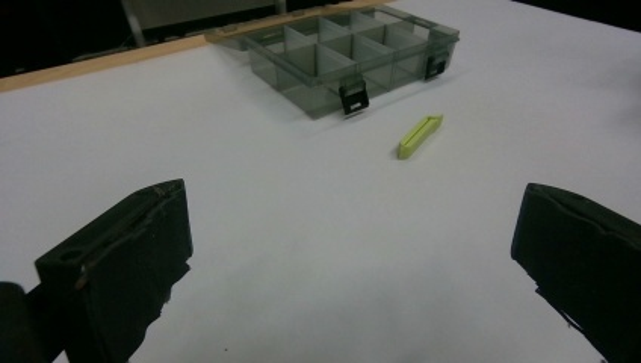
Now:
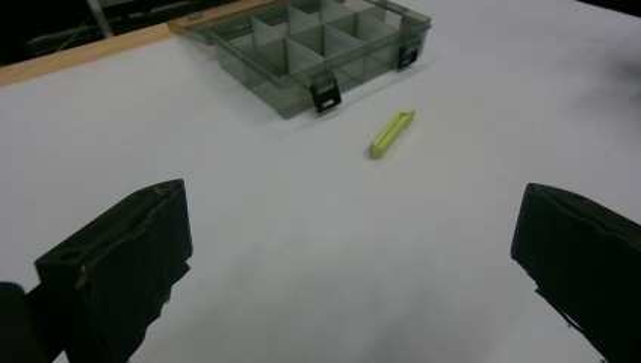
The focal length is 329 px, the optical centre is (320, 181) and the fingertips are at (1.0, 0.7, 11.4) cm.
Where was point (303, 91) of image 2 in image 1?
[331, 95]
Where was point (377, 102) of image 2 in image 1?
[404, 107]
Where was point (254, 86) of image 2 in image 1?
[284, 90]
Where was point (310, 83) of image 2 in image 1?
[339, 85]
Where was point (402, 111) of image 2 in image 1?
[430, 115]
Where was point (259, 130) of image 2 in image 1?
[285, 130]
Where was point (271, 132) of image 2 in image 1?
[297, 132]
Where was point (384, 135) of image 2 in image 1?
[412, 136]
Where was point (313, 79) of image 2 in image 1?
[342, 81]
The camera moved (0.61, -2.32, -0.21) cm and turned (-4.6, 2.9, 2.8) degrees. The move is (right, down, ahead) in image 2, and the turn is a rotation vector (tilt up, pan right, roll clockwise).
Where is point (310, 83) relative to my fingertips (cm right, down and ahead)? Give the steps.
In image 1: (339, 85)
Lens distortion: small
With the camera's turn undone = (339, 85) rotated by (4.6, -2.9, -2.8) degrees = (317, 55)
Disparity in y = 55 - 83 = -28 px
Pixels from centre = 55 - 181 = -126 px
Depth = (focal length * move down - pixels from centre * move ahead) / disparity = (329 * (-2.32) - (-126) * (-0.21)) / (-28) = (-763.28 - 26.46) / (-28) = -789.74 / (-28) = 28.2 cm
Right of the camera = (x - centre x) * depth / focal length = (310 - 320) * 28.2 / 329 = -0.9 cm
Down from the camera = (y - centre y) * depth / focal length = (83 - 181) * 28.2 / 329 = -8.4 cm
Offset = (right, down, depth) - fingertips = (-0.9, -8.4, 28.2) - (1.0, 0.7, 11.4) = (-1.9, -9.1, 16.8) cm
Between the fingers? no
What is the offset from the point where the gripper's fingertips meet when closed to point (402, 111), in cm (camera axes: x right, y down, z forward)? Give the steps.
In image 1: (430, 115)
Lens distortion: small
With the camera's turn undone = (430, 115) rotated by (4.6, -2.9, -2.8) degrees = (410, 83)
Disparity in y = 83 - 111 = -28 px
Pixels from centre = 83 - 181 = -98 px
Depth = (focal length * move down - pixels from centre * move ahead) / disparity = (329 * (-2.32) - (-98) * (-0.21)) / (-28) = (-763.28 - 20.58) / (-28) = -783.86 / (-28) = 28.0 cm
Right of the camera = (x - centre x) * depth / focal length = (402 - 320) * 28.0 / 329 = 7.0 cm
Down from the camera = (y - centre y) * depth / focal length = (111 - 181) * 28.0 / 329 = -6.0 cm
Offset = (right, down, depth) - fingertips = (7.0, -6.0, 28.0) - (1.0, 0.7, 11.4) = (6.0, -6.7, 16.6) cm
Between the fingers? no
